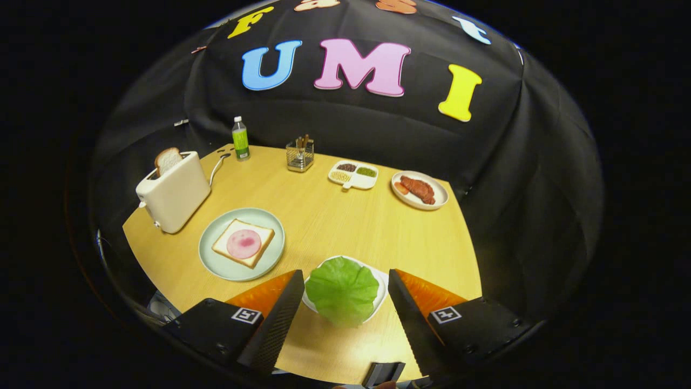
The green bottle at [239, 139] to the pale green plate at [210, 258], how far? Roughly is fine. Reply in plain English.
The straight-line distance between the green bottle at [239, 139] and the pale green plate at [210, 258] is 531 mm.
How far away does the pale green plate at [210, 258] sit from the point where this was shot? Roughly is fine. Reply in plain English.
From the viewpoint of this photo, the pale green plate at [210, 258] is 251 mm away.
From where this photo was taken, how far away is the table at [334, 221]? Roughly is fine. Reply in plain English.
The estimated depth of the table at [334, 221] from the camera is 422 mm.
